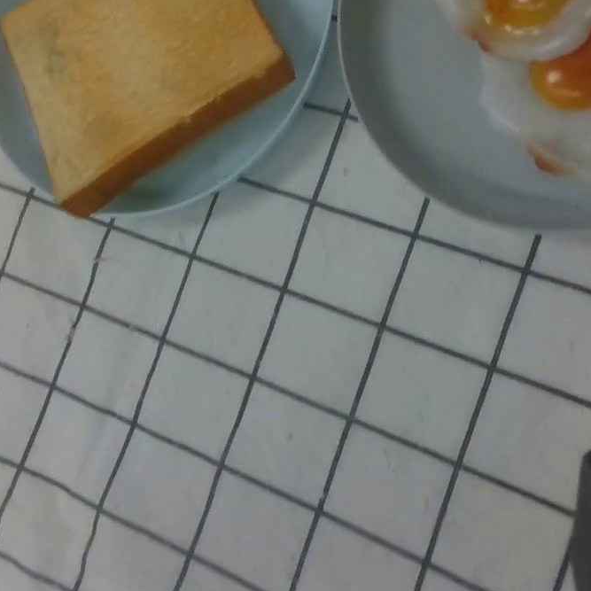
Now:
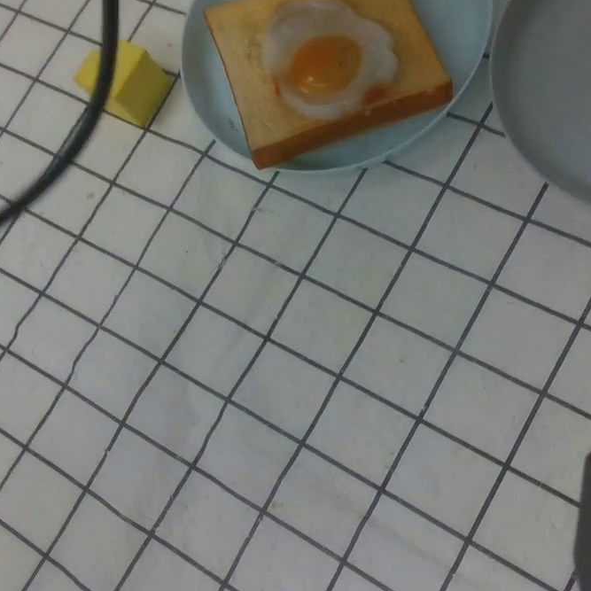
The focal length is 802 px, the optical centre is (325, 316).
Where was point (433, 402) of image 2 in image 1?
[332, 490]
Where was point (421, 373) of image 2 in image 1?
[313, 454]
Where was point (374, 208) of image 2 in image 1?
[234, 242]
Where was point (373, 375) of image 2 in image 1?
[259, 459]
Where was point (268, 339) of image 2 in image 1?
[135, 425]
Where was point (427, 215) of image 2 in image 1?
[296, 244]
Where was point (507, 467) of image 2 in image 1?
[426, 559]
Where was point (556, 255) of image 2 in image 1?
[454, 280]
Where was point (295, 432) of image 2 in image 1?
[180, 544]
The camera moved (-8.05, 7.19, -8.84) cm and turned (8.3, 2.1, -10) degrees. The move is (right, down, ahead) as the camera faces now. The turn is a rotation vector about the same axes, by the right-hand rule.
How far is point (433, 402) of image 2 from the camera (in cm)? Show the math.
In image 1: (332, 490)
Lens distortion: small
Without the rotation = (332, 490) rotated by (-8.3, -2.1, 10) degrees = (260, 612)
Disparity in y = 612 - 402 = 210 px
Pixels from centre = 612 - 316 = 296 px
Depth = (focal length * move down - pixels from centre * move ahead) / disparity = (802 * 7.19 - 296 * (-8.84)) / 210 = (5766.38 - (-2616.64)) / 210 = 8383.02 / 210 = 39.9 cm
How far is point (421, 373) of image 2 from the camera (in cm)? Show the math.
In image 1: (313, 454)
Lens distortion: small
Without the rotation = (313, 454) rotated by (-8.3, -2.1, 10) degrees = (248, 570)
Disparity in y = 570 - 373 = 197 px
Pixels from centre = 570 - 316 = 254 px
Depth = (focal length * move down - pixels from centre * move ahead) / disparity = (802 * 7.19 - 254 * (-8.84)) / 197 = (5766.38 - (-2245.36)) / 197 = 8011.74 / 197 = 40.7 cm
